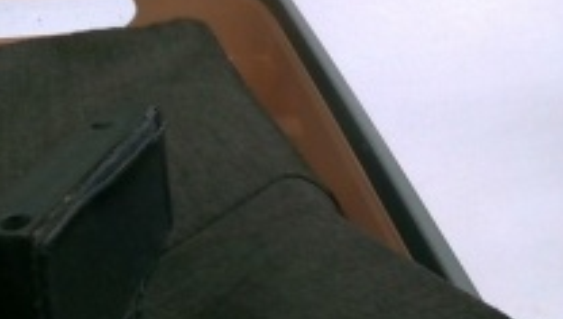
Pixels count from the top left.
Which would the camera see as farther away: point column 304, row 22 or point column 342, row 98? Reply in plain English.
Ranking point column 304, row 22 and point column 342, row 98 by depth, the farther comes out as point column 304, row 22.
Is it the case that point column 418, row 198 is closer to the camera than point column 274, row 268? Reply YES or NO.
NO
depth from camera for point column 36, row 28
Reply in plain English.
Point column 36, row 28 is at a depth of 35.6 centimetres.
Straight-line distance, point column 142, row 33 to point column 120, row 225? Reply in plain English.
The distance separating point column 142, row 33 and point column 120, row 225 is roughly 16.2 centimetres.
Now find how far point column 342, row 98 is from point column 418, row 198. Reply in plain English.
The distance from point column 418, row 198 to point column 342, row 98 is 4.4 centimetres.
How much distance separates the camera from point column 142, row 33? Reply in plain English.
The depth of point column 142, row 33 is 22.9 centimetres.
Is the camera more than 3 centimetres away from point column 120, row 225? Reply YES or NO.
YES
